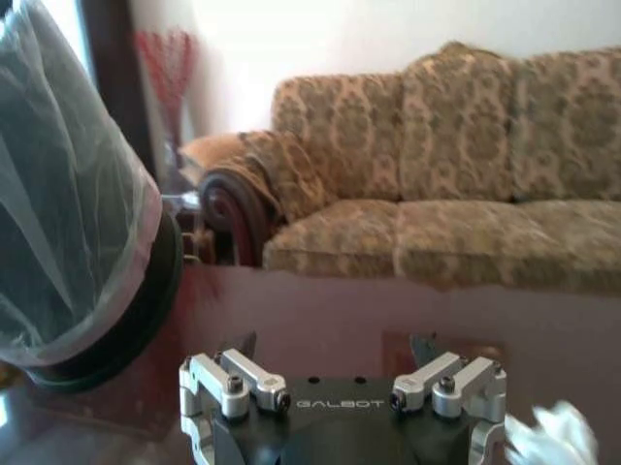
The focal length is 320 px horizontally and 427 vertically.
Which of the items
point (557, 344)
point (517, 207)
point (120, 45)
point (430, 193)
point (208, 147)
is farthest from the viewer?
point (120, 45)

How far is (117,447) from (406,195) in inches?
60.90

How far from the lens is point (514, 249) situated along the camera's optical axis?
1.071 meters

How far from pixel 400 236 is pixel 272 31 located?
1.469m

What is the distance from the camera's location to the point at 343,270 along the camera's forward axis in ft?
4.059

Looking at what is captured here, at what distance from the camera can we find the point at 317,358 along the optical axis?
57.0cm

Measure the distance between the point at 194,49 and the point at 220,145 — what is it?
0.780 m

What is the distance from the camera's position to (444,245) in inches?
44.88

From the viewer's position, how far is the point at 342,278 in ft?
2.752

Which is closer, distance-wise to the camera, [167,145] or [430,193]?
[430,193]

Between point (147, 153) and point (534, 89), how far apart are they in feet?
8.307

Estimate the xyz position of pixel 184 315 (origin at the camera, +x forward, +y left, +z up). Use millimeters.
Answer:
(728, 302, -138)

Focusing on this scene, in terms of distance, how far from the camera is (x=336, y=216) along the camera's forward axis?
147.7cm

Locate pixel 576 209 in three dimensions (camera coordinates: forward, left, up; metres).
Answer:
(1.360, -1.132, 0.085)

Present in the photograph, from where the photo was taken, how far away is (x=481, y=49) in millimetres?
1727

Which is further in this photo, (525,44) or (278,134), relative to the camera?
(525,44)

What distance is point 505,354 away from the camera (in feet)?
1.796

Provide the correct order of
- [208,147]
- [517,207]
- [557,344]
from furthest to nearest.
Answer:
[208,147] > [517,207] > [557,344]

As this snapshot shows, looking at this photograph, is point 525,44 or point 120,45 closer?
point 525,44

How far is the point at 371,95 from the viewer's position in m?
1.738

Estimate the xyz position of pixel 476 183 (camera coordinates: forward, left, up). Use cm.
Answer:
(161.1, -82.8, 20.2)

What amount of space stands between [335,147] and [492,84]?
0.829m

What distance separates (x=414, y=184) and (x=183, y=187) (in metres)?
1.348
